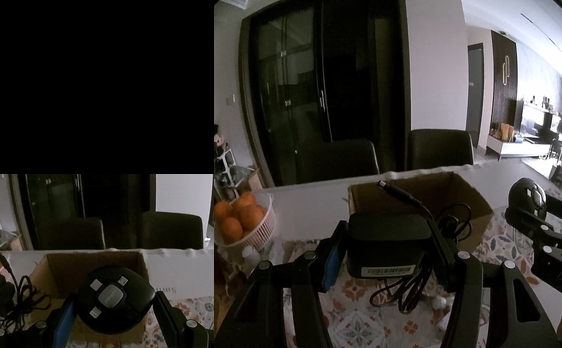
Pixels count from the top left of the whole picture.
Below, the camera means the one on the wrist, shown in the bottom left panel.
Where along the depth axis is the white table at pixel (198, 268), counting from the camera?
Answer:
The image puts the white table at pixel (198, 268) at a depth of 19.4 in.
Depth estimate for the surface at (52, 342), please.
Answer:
From the lens, the surface at (52, 342) is about 2.5 in away.
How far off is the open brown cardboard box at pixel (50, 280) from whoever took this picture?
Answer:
Along the camera's viewing axis, the open brown cardboard box at pixel (50, 280) is 14.5 in out.
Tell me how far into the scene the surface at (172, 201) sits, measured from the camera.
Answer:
The surface at (172, 201) appears at a camera distance of 49.1 in.
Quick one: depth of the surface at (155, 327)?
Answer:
Looking through the camera, the surface at (155, 327) is about 12.7 in away.
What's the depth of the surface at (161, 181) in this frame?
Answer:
Relative to the camera, the surface at (161, 181) sits at a depth of 45.7 in.
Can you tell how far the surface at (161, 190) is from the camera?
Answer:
Relative to the camera, the surface at (161, 190) sits at a depth of 47.5 in.
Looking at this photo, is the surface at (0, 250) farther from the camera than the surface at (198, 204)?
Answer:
Yes.
